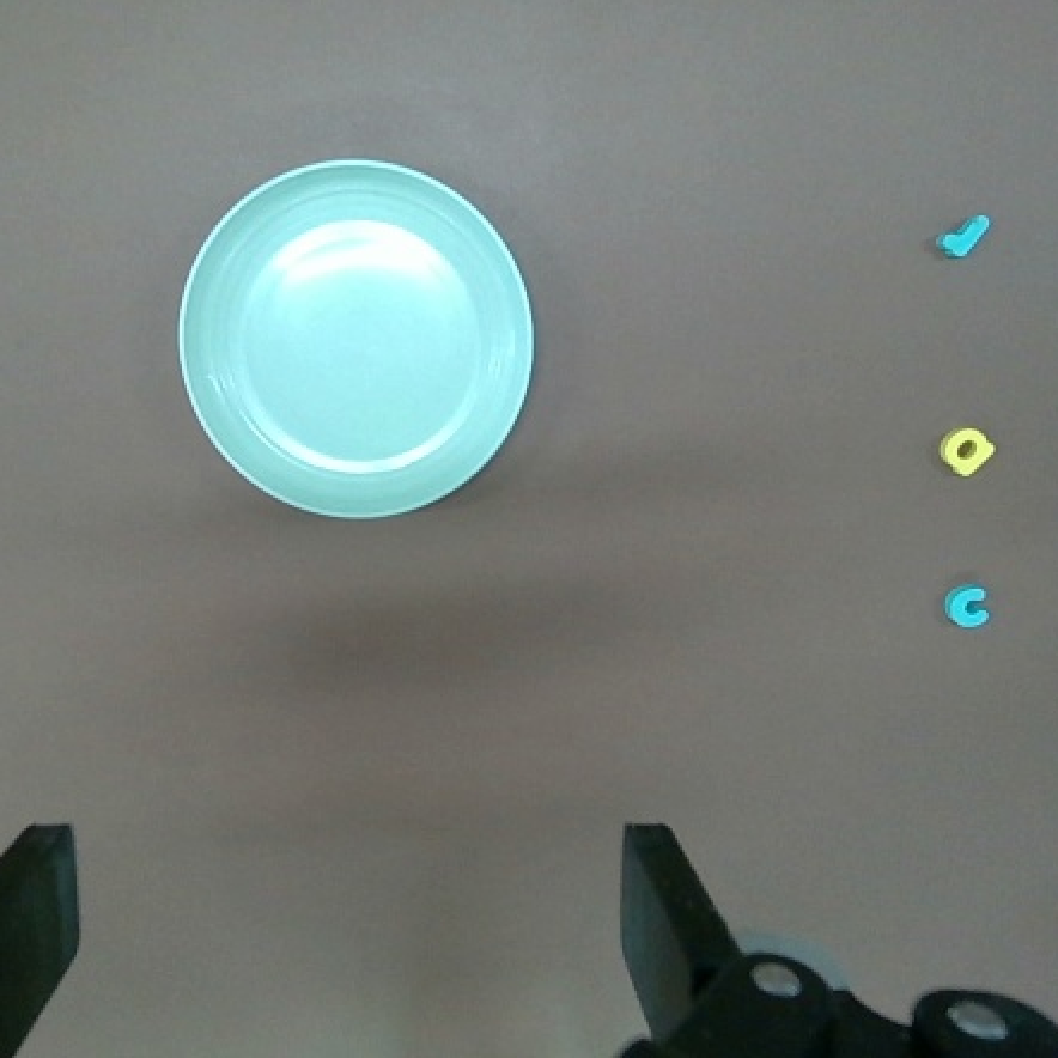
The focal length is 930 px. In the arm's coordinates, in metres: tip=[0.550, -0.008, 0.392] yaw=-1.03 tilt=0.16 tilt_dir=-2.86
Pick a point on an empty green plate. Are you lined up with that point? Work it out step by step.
Empty green plate: at (355, 341)
Spot straight below the gripper: (419, 440)
Gap right in the picture ~ -0.035 m
Gap up in the picture ~ 0.058 m
Picture right, in the arm's axes = (cos(yaw), sin(yaw)) = (cos(-1.03), sin(-1.03)) = (0.515, -0.857)
Picture up, in the arm's axes = (-sin(yaw), cos(yaw)) = (0.857, 0.515)
Move = gap right * picture right + gap up * picture up = -0.035 * (0.515, -0.857) + 0.058 * (0.857, 0.515) = (0.032, 0.060) m
New position = tip + move = (0.550, -0.008) + (0.032, 0.060) = (0.582, 0.052) m
Length of the move = sqrt(0.032**2 + 0.060**2) = 0.068 m
Lined up (within 0.02 m)? 0.068 >= 0.02, so no
